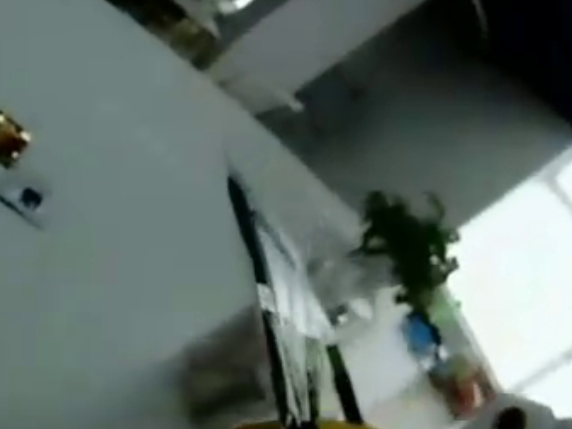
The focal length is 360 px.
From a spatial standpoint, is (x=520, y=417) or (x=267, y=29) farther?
(x=267, y=29)

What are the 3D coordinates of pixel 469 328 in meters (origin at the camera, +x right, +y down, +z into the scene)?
(1.260, 0.748, 2.157)

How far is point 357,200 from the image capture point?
10.112 feet

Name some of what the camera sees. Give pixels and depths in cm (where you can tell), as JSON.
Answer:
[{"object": "plant", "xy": [408, 248], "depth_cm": 98.7}, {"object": "sachet", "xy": [291, 285]}, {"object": "small blue label", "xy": [29, 200], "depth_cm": 27.5}]

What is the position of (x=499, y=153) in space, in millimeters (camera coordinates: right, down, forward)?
(1687, -530, 2492)

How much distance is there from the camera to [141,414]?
0.238 metres

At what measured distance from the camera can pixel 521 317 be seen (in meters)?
1.974

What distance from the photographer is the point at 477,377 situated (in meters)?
1.221

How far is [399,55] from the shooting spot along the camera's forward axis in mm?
3432

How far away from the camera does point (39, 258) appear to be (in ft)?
0.826

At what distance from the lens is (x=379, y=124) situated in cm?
323.8

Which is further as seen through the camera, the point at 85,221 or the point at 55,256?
the point at 85,221

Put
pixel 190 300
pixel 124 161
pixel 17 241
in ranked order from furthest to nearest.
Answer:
pixel 124 161 → pixel 190 300 → pixel 17 241

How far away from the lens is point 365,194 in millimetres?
3051

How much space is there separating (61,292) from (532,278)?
2601mm

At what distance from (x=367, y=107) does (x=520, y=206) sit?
5.717 ft

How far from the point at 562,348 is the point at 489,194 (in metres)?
1.259

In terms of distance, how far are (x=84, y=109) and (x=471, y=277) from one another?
2517 mm
